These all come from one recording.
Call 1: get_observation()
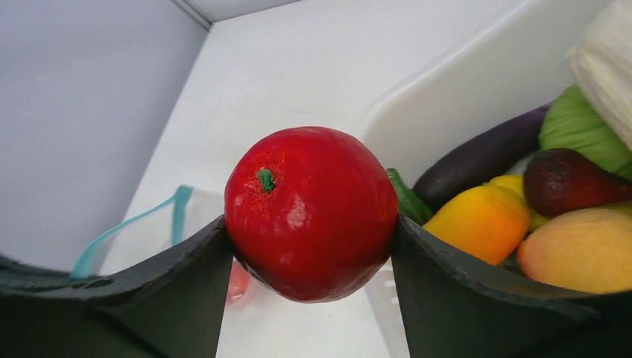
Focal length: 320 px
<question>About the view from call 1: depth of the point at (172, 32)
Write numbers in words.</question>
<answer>eighty-one centimetres</answer>
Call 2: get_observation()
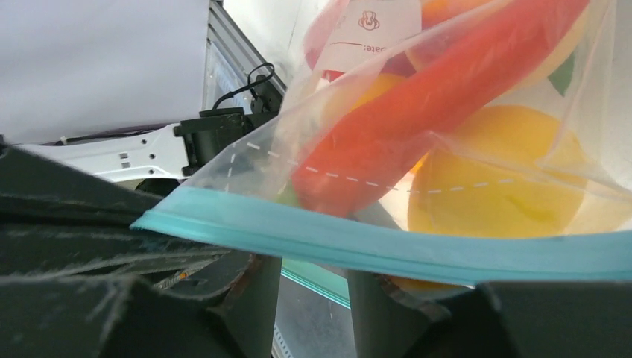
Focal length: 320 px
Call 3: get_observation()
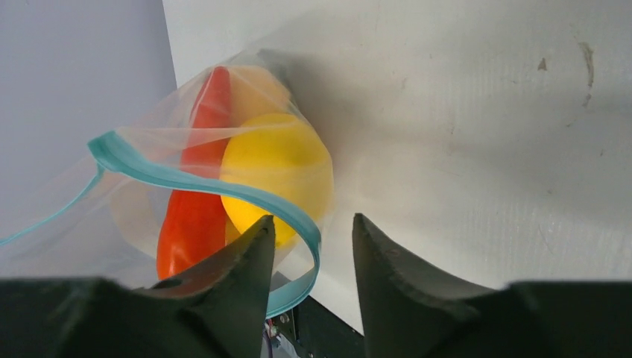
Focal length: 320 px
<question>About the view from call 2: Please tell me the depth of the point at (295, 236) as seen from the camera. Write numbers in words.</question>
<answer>eight centimetres</answer>
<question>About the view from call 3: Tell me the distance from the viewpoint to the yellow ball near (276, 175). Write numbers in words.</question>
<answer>twenty centimetres</answer>
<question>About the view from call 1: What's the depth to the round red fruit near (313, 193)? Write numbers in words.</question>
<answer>eleven centimetres</answer>
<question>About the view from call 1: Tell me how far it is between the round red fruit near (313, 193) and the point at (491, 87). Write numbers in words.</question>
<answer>twenty-four centimetres</answer>
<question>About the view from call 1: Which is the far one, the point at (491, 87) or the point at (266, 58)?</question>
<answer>the point at (266, 58)</answer>
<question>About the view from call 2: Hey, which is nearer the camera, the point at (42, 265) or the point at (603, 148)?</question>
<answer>the point at (42, 265)</answer>
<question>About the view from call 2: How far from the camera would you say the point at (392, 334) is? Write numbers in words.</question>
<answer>six centimetres</answer>
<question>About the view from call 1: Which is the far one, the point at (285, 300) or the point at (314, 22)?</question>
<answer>the point at (314, 22)</answer>
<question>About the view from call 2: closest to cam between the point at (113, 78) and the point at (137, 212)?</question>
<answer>the point at (137, 212)</answer>
